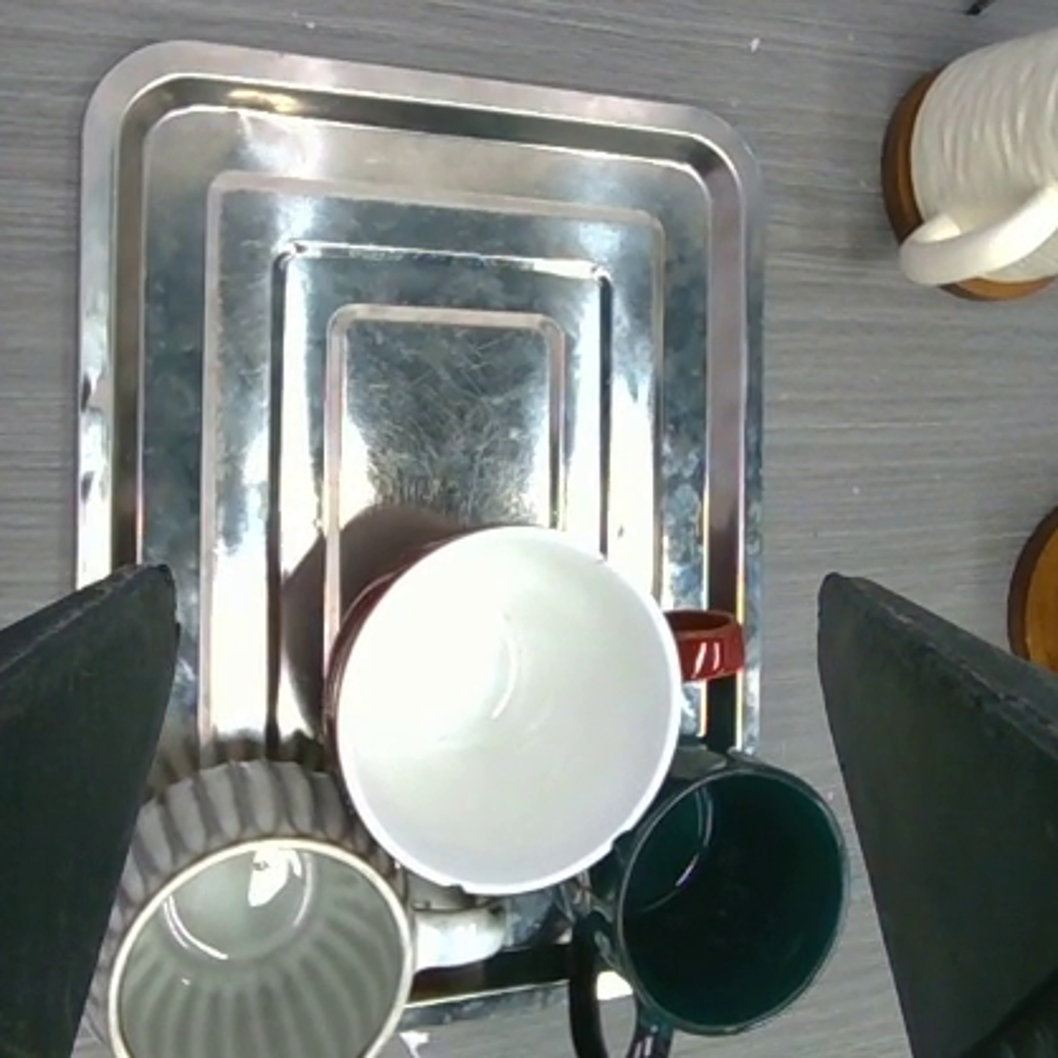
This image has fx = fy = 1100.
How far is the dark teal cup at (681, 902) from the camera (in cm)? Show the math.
Real span ~ 9.2 cm
Opposite edges: (580, 902), (844, 902)
Span in the image = 844 - 580 = 264 px
Depth = focal length * real span / span in the image = 1100 * 9.2 / 264 = 38.3 cm
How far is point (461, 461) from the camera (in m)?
0.41
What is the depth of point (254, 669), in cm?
38.8
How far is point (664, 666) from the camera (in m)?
0.35
